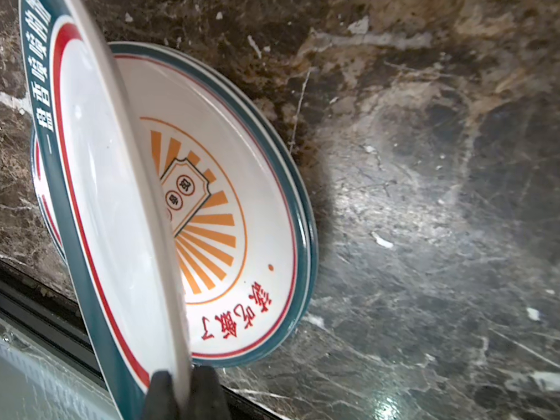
The spot at pixel (533, 188) appears at a camera distance of 6.2 inches.
The depth at the spot at pixel (80, 154) is 5.1 inches.
The camera's distance to the spot at pixel (392, 359) is greater than its distance to the spot at pixel (203, 398) by 5.1 inches.
The distance from the camera to the spot at pixel (538, 127) is 5.8 inches.
From the look of it, the spot at pixel (472, 318) is 7.4 inches from the camera.
The camera is separated from the spot at pixel (521, 356) by 7.4 inches.
